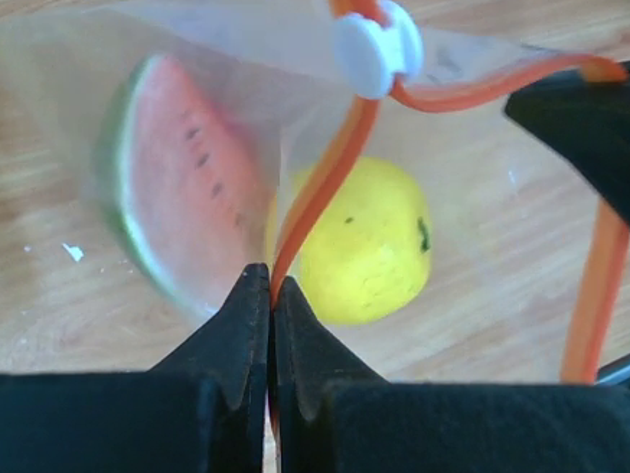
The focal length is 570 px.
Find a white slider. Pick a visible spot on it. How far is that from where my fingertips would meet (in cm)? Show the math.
Where the fingertips would meet: pixel (271, 284), depth ≈ 14.9 cm
White slider: pixel (375, 54), depth ≈ 14.8 cm
Forward = object depth - fingertip depth = 14.8 - 14.9 = -0.1 cm
Right of the fingertips ≈ 2.7 cm
Down from the fingertips ≈ -6.1 cm
Total distance = √(forward² + right² + down²) = √((-0.1)² + 2.7² + (-6.1)²) = 6.7 cm
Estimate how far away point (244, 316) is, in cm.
10.8
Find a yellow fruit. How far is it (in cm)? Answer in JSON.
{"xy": [366, 253], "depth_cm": 23.2}
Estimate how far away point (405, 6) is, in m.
0.418
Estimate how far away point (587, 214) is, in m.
0.463
